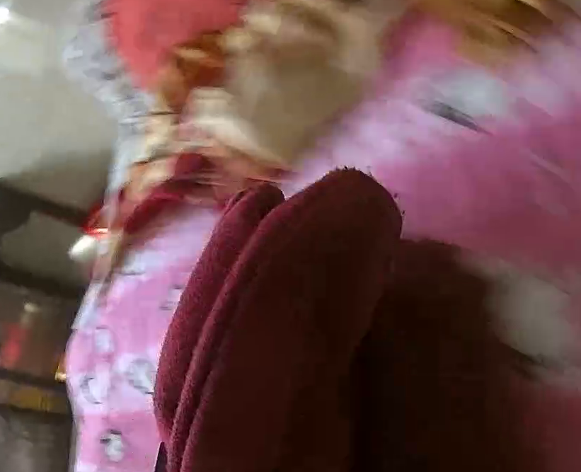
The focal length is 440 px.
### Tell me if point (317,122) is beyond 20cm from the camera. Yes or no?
yes

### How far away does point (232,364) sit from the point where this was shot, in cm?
Roughly 9.1cm.

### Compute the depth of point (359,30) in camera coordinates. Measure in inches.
11.9in.

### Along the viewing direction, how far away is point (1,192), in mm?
I'd estimate 1586mm.

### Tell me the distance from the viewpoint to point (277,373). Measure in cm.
The camera is 9.5cm from point (277,373).

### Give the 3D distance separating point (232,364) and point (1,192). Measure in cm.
~193.4cm

